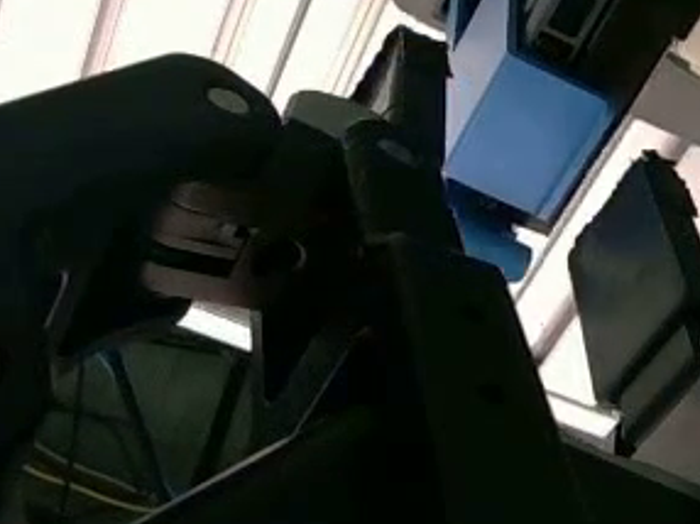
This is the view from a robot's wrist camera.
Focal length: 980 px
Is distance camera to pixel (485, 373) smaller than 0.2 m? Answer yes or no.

yes

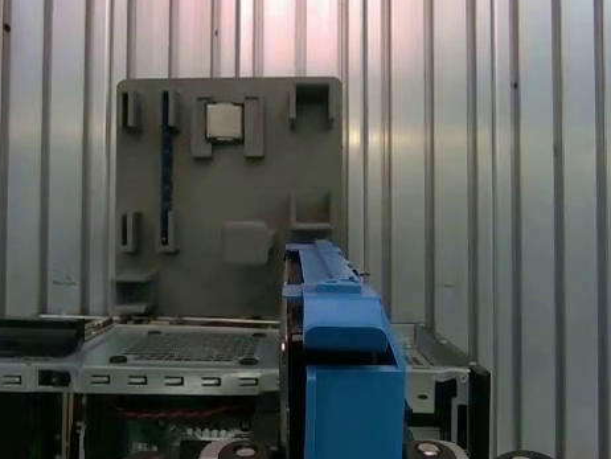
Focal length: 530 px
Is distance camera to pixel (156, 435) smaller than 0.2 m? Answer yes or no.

no

